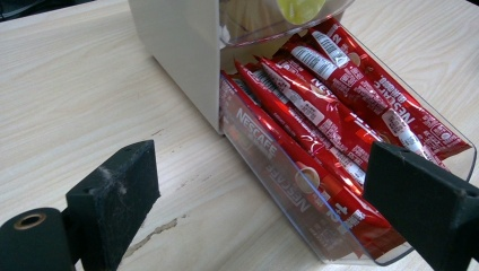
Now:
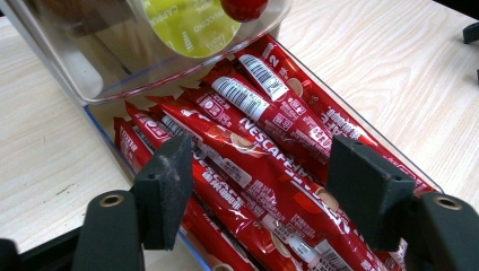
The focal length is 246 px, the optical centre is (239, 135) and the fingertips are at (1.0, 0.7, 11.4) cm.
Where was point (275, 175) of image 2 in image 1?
[342, 116]
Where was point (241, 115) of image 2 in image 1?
[312, 76]
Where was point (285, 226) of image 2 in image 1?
[346, 156]
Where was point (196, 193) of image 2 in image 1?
[283, 123]
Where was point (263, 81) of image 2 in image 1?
[330, 52]
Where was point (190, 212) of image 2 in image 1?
[280, 135]
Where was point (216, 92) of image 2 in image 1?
[294, 57]
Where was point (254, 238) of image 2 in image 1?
[327, 157]
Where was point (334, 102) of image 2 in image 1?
[386, 72]
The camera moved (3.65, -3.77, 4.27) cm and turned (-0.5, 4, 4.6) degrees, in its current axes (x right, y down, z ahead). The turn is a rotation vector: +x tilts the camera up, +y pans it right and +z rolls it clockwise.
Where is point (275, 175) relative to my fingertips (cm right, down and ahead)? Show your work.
Match in image 1: (342, 116)
Lens distortion: small
Without the rotation = (342, 116) rotated by (0.5, -4, -4.6) degrees = (321, 107)
Shift in y = 107 - 175 = -68 px
Pixels from centre = 107 - 135 = -28 px
Depth = (focal length × move down - pixels from centre × move ahead) / shift = (246 × (-3.77) - (-28) × 4.27) / (-68) = (-927.42 - (-119.56)) / (-68) = -807.86 / (-68) = 11.9 cm
Right of the camera = (x - centre x) × depth / focal length = (275 - 239) × 11.9 / 246 = 1.7 cm
Down from the camera = (y - centre y) × depth / focal length = (175 - 135) × 11.9 / 246 = 1.9 cm
From the fingertips = (right, down, depth) - fingertips = (1.7, 1.9, 11.9) - (1.0, 0.7, 11.4) = (0.7, 1.2, 0.5) cm
Between the fingers? maybe
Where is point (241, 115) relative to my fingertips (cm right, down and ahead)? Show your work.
Match in image 1: (312, 76)
Lens distortion: small
Without the rotation = (312, 76) rotated by (0.5, -4, -4.6) degrees = (289, 70)
Shift in x = 289 - 241 = 48 px
Pixels from centre = 289 - 239 = 50 px
Depth = (focal length × move right - pixels from centre × move ahead) / shift = (246 × 3.65 - 50 × 4.27) / 48 = (897.9 - 213.5) / 48 = 684.4 / 48 = 14.3 cm
Right of the camera = (x - centre x) × depth / focal length = (241 - 239) × 14.3 / 246 = 0.1 cm
Down from the camera = (y - centre y) × depth / focal length = (115 - 135) × 14.3 / 246 = -1.2 cm
From the fingertips = (right, down, depth) - fingertips = (0.1, -1.2, 14.3) - (1.0, 0.7, 11.4) = (-0.9, -1.9, 2.9) cm
Between the fingers? no
